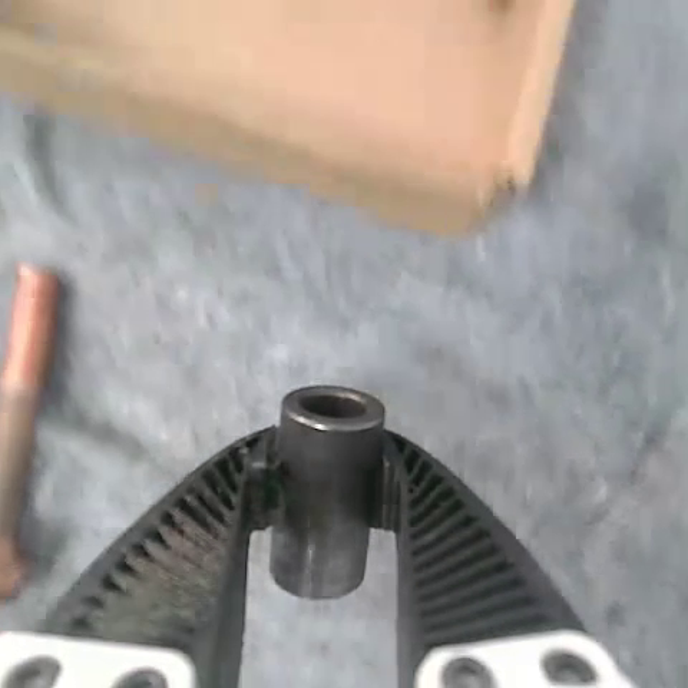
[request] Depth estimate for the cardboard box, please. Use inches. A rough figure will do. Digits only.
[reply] 7
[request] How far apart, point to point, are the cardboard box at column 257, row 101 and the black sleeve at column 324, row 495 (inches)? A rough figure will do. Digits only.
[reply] 4
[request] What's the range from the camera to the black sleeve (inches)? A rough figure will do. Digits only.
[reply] 4
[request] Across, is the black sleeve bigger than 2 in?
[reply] No.
